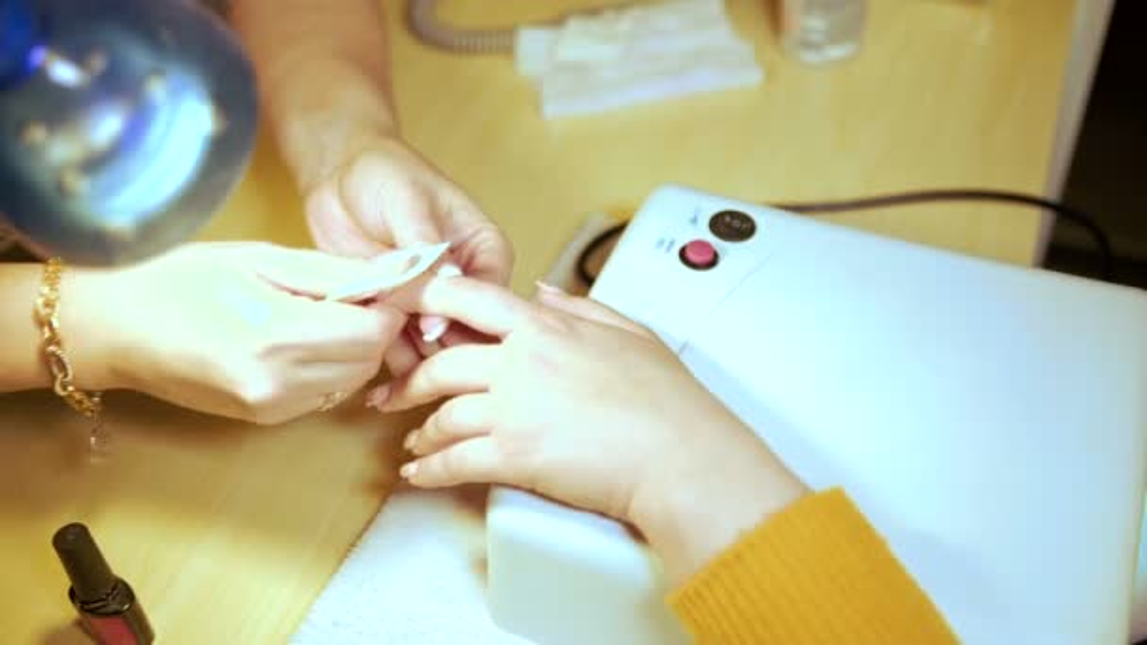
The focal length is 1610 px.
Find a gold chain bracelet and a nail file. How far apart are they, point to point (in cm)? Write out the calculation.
Gold chain bracelet: at (59, 355), depth ~ 76.4 cm
Nail file: at (391, 272), depth ~ 73.2 cm
Gap in the image plane ~ 16.6 cm
Depth gap = 76.4 - 73.2 = 3.2 cm
Straight-line distance = sqrt(gap in the image plane**2 + depth gap**2) = sqrt(16.6**2 + 3.2**2) = 16.9 cm
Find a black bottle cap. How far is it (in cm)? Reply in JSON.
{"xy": [83, 562], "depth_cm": 68.7}
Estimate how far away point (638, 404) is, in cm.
71.6
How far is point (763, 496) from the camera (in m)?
0.684
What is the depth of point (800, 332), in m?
0.773
